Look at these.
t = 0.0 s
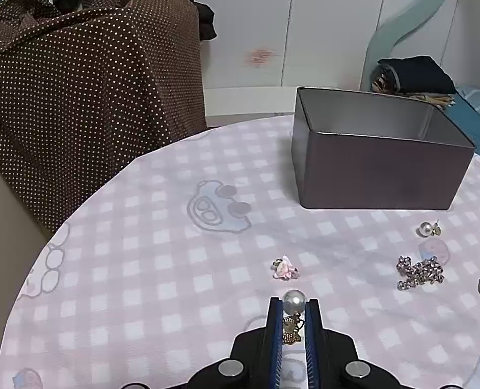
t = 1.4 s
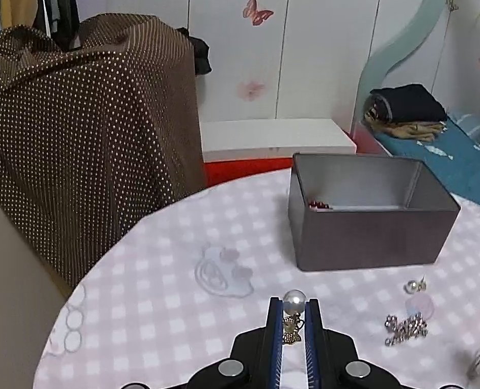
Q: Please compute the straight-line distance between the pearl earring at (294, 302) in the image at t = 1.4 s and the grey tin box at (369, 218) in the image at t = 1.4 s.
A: around 0.133 metres
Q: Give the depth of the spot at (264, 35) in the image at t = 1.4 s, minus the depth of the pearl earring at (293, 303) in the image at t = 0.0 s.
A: 1.064 metres
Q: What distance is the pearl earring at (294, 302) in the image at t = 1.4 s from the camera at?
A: around 0.124 metres
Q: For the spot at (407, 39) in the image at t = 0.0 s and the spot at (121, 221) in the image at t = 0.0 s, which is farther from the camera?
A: the spot at (407, 39) in the image at t = 0.0 s
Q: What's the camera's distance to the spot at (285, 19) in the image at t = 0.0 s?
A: around 1.165 metres
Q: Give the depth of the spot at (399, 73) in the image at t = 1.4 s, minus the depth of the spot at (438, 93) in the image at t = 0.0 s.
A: 0.186 metres
